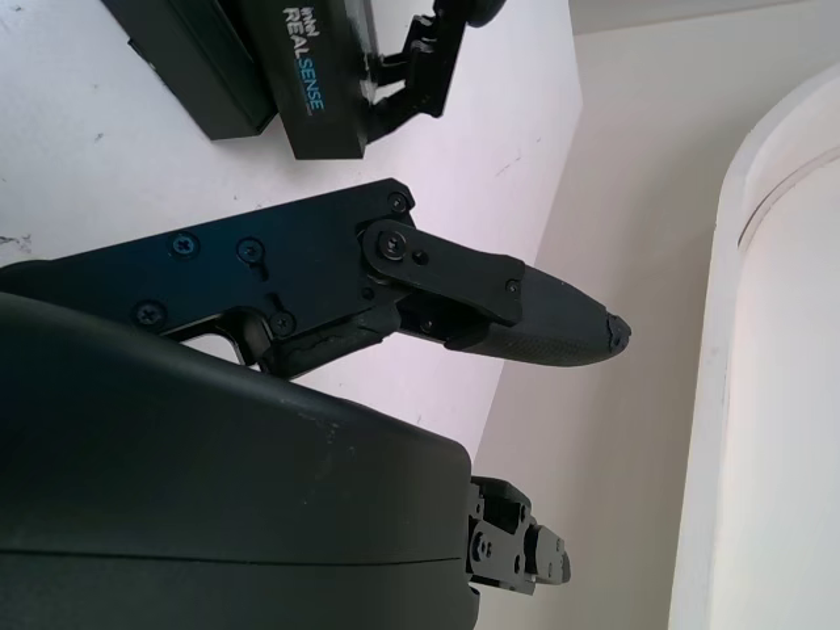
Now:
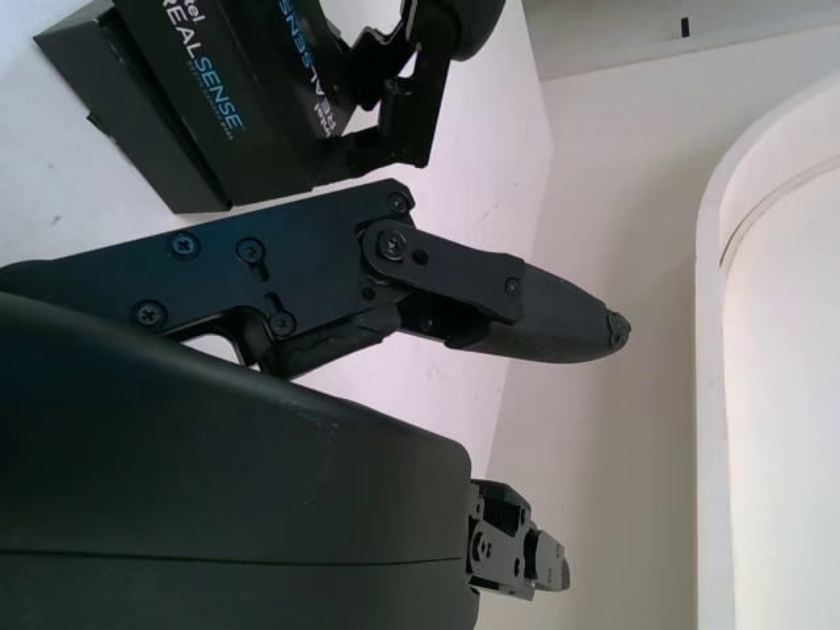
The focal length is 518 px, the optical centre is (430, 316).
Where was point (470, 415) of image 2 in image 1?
[478, 365]
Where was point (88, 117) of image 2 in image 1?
[129, 42]
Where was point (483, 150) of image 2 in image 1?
[510, 103]
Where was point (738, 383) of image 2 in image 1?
[744, 354]
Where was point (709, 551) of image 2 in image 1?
[694, 506]
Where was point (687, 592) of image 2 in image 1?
[671, 545]
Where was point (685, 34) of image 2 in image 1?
out of view
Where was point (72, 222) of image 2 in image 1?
[113, 143]
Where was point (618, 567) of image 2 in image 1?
[608, 518]
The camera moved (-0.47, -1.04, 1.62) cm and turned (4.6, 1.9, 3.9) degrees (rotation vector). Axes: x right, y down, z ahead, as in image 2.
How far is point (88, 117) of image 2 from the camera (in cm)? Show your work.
Match in image 1: (129, 42)
Lens distortion: small
With the camera's turn undone = (129, 42) rotated by (-4.6, -1.9, -3.9) degrees = (101, 109)
Disparity in x = 101 - 88 = 13 px
Pixels from centre = 101 - 430 = -329 px
Depth = (focal length * move right - pixels from centre * move ahead) / disparity = (518 * (-0.47) - (-329) * 1.62) / 13 = (-243.46 - (-532.98)) / 13 = 289.52 / 13 = 22.3 cm
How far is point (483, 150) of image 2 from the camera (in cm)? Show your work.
Match in image 1: (510, 103)
Lens distortion: small
With the camera's turn undone = (510, 103) rotated by (-4.6, -1.9, -3.9) degrees = (478, 147)
Disparity in x = 478 - 483 = -5 px, too small to triangulate
Depth by eye ≈ 64.4 cm
